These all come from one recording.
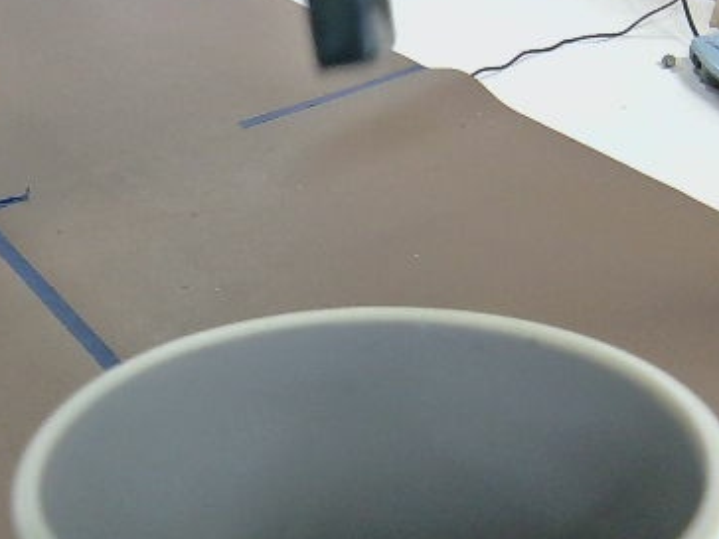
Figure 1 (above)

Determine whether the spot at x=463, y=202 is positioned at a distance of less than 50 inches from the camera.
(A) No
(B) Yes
(B) Yes

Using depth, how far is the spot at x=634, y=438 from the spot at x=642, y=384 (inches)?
0.3 inches.

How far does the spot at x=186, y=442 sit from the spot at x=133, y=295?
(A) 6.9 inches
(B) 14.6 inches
(B) 14.6 inches

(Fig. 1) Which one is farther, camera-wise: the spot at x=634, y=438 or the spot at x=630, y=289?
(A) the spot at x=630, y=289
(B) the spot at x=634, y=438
(A) the spot at x=630, y=289

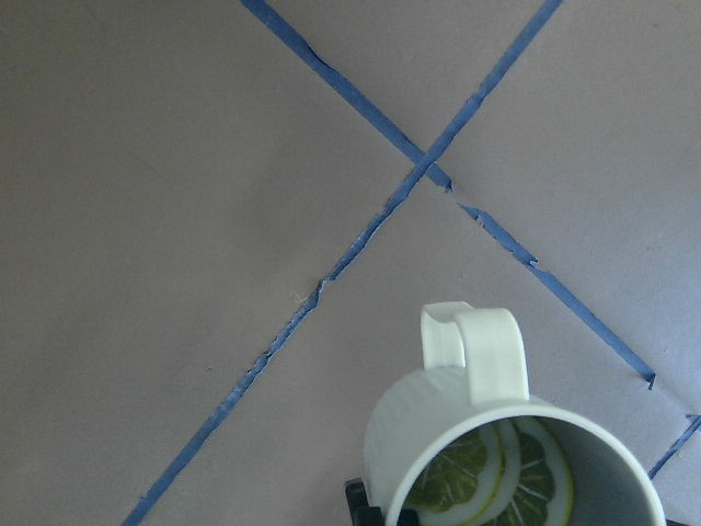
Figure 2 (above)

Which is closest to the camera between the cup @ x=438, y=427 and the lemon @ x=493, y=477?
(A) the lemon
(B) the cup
(B) the cup

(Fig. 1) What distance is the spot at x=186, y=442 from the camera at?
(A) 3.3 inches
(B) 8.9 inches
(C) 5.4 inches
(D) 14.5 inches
(C) 5.4 inches

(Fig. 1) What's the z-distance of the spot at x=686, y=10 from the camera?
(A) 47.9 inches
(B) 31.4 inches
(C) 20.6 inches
(A) 47.9 inches

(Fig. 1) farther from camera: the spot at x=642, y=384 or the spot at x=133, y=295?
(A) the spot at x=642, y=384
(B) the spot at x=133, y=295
(B) the spot at x=133, y=295

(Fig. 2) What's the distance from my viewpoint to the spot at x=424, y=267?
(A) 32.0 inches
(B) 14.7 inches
(B) 14.7 inches

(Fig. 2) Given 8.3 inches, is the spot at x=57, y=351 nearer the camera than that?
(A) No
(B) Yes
(A) No

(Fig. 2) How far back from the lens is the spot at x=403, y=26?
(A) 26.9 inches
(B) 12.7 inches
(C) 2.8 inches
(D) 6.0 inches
(B) 12.7 inches

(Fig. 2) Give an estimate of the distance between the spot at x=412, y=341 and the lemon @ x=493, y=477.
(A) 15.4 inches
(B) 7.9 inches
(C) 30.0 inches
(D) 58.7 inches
(B) 7.9 inches

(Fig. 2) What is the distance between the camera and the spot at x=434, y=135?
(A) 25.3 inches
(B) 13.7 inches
(B) 13.7 inches

